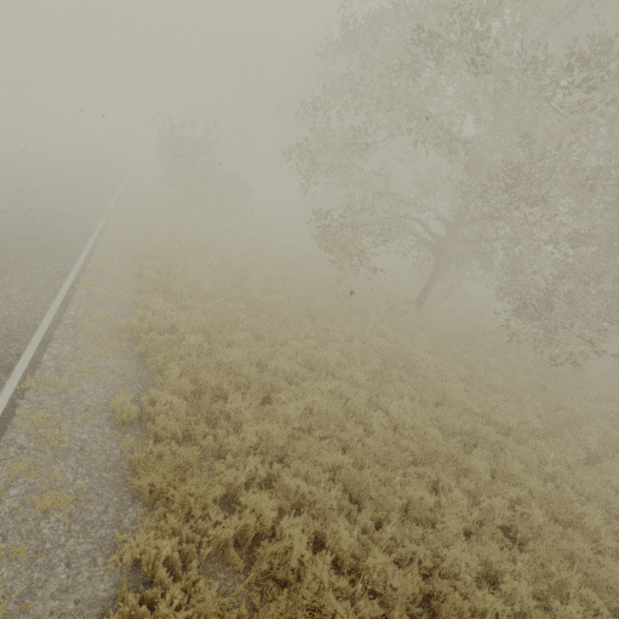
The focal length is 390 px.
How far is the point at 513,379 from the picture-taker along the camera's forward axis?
1502cm

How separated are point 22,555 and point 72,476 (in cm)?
130

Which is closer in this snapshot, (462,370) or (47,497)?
(47,497)

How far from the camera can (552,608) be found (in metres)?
6.41

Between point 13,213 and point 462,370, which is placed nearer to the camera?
point 462,370

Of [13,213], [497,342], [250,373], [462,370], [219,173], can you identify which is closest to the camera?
[250,373]

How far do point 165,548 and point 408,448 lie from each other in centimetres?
586

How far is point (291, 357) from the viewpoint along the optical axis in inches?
440

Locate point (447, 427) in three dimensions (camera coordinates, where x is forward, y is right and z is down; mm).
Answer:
(9973, 3437, 2962)

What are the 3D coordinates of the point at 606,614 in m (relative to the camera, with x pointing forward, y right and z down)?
(6.54, 4.76, 4.93)

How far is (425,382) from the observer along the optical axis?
42.3 feet

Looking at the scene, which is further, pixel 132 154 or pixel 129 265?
pixel 132 154

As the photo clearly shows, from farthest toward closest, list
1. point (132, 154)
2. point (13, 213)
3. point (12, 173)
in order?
point (132, 154)
point (12, 173)
point (13, 213)

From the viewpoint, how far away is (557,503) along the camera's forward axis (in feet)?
27.3

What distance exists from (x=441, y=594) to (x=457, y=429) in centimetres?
455

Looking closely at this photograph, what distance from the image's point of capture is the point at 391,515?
6818mm

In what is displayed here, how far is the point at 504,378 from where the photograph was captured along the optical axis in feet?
46.8

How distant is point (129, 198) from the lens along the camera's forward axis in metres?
24.4

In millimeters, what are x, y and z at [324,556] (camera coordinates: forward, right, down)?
(5846, 204, 3746)

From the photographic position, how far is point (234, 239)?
20928 millimetres

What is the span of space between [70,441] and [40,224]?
1216cm

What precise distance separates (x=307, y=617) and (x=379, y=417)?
4947 mm

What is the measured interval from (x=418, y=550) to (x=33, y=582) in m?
5.63
